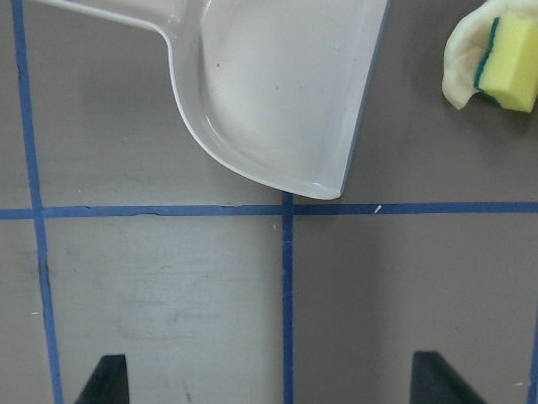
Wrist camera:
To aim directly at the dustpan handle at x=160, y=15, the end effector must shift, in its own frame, up.
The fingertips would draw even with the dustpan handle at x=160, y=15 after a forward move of 0.257 metres.
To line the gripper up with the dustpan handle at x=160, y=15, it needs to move 0.077 metres to the left.
